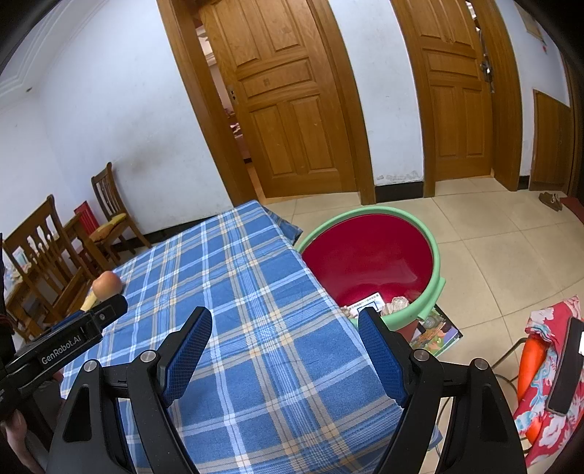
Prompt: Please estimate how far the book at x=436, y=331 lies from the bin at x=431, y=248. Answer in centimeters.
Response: Roughly 26.6 centimeters in a straight line.

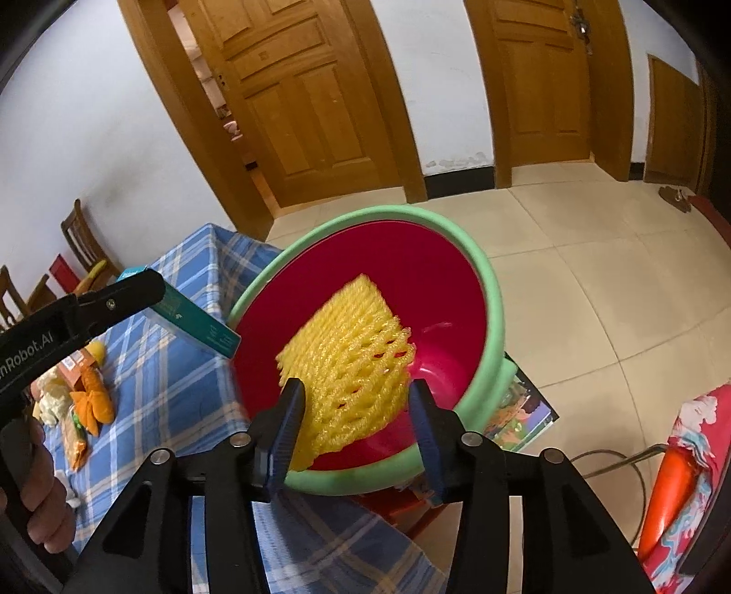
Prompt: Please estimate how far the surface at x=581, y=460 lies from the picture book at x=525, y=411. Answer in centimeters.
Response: Roughly 36.4 centimeters in a straight line.

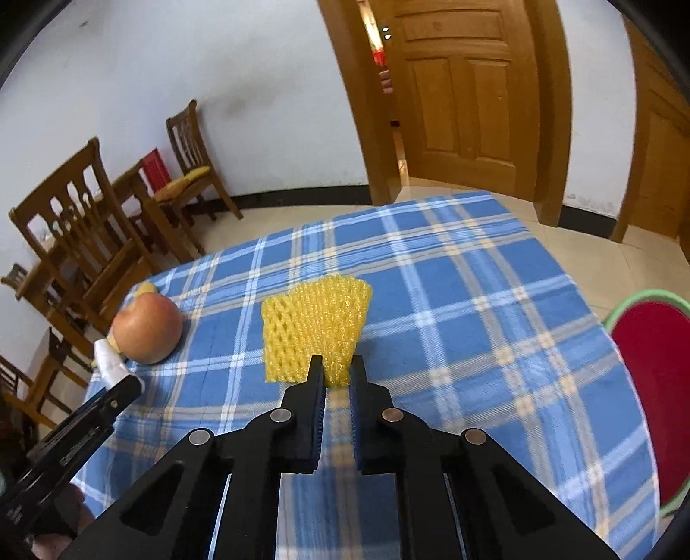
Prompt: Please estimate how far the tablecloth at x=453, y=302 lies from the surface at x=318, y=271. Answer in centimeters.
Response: Roughly 12.8 centimeters in a straight line.

